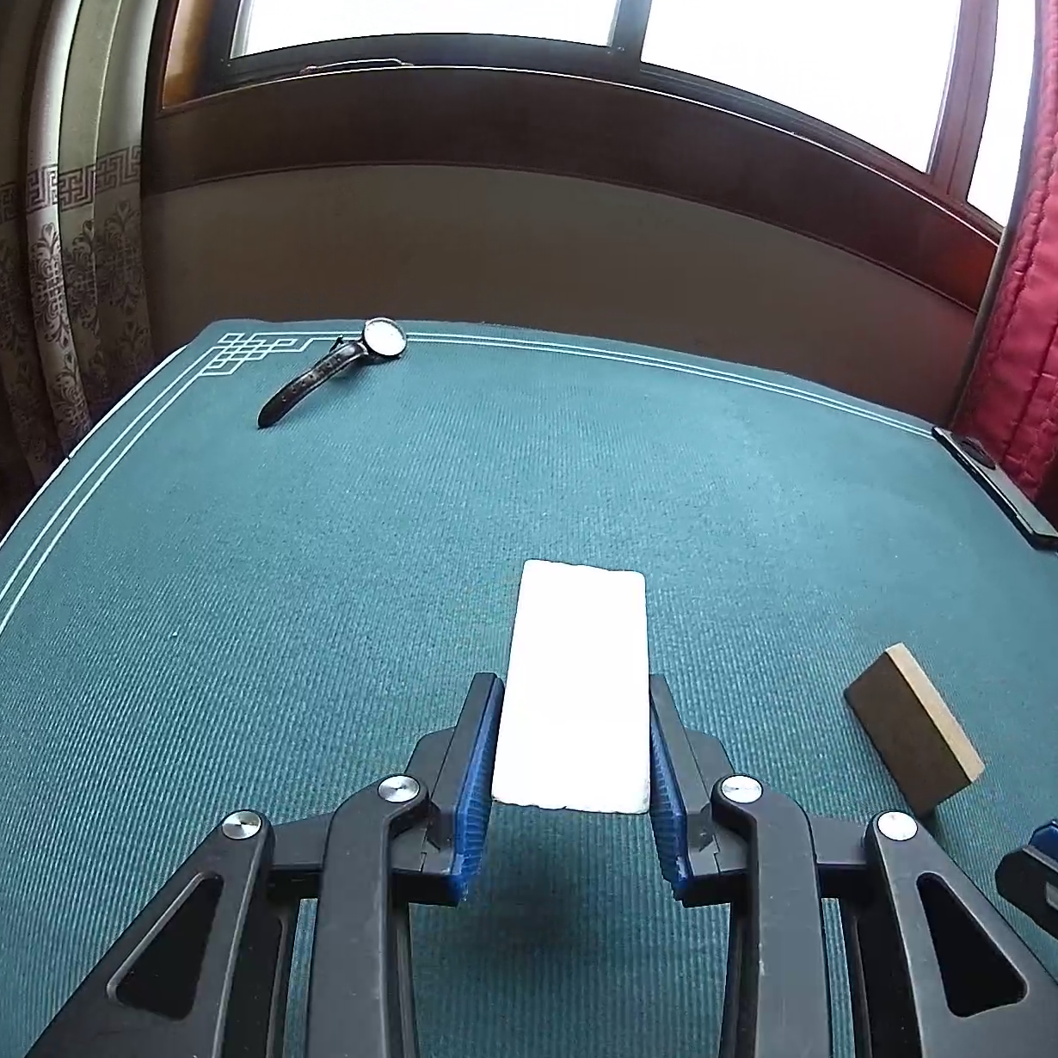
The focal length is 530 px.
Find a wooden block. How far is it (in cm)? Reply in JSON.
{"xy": [901, 710], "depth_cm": 15.2}
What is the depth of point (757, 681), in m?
0.177
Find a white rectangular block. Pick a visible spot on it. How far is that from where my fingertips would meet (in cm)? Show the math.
Where the fingertips would meet: pixel (564, 686), depth ≈ 13.1 cm
White rectangular block: pixel (575, 705), depth ≈ 10.2 cm
Ahead = object depth - fingertip depth = 10.2 - 13.1 = -2.9 cm
Right of the fingertips ≈ 0.2 cm
Down from the fingertips ≈ -0.4 cm
Distance = sqrt(ahead^2 + right^2 + down^2) = sqrt((-2.9)^2 + 0.2^2 + (-0.4)^2) = 2.9 cm
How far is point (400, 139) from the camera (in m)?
0.396
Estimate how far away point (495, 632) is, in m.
0.176
